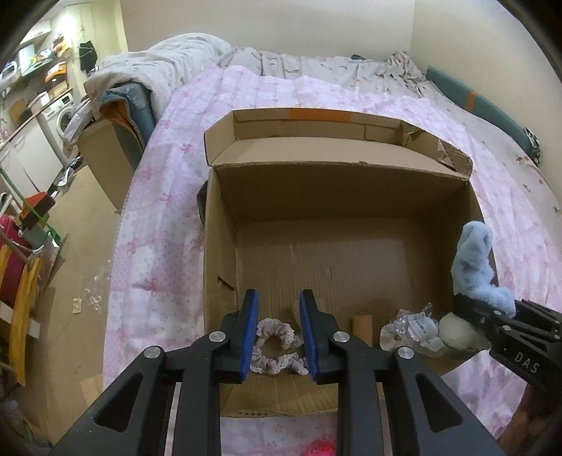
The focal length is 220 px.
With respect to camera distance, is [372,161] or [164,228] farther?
[164,228]

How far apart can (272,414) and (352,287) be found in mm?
164

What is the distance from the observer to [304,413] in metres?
0.102

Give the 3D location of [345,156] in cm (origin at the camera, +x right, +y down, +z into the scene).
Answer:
(6.0, -7.5, 17.9)

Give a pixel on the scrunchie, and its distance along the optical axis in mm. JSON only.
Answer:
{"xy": [278, 347], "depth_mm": 201}

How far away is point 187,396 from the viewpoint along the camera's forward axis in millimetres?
47

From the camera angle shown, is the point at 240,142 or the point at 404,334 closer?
the point at 404,334

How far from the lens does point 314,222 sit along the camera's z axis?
0.256m

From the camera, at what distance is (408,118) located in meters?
0.539

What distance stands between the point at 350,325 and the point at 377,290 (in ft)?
0.171

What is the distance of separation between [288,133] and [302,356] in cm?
30.1

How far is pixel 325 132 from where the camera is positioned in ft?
1.006

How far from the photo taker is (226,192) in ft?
0.619

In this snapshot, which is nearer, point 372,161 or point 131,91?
point 372,161

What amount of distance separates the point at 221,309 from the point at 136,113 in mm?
401

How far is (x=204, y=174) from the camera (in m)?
0.347

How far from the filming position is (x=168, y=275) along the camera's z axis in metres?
0.240

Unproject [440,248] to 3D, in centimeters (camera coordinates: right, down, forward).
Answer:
(22.2, 1.3, 23.6)
